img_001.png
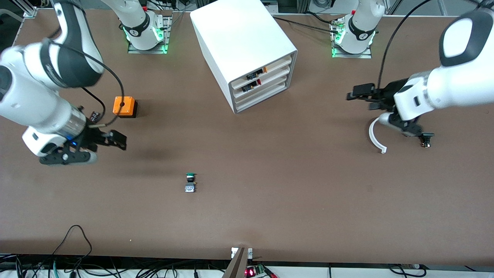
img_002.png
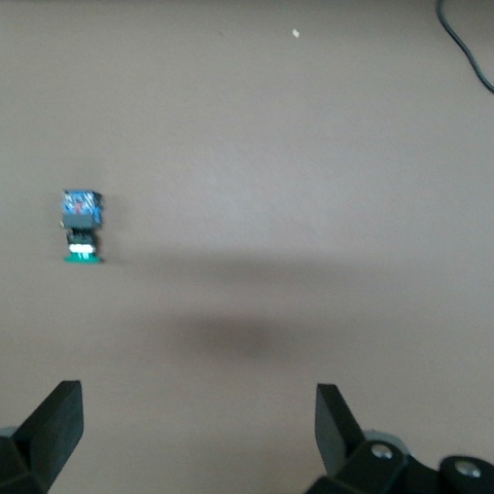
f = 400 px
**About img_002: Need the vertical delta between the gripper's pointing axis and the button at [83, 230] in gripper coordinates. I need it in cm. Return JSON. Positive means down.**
{"down_cm": -4.8}

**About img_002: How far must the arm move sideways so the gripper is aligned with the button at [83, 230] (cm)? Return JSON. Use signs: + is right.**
{"right_cm": -14.4}

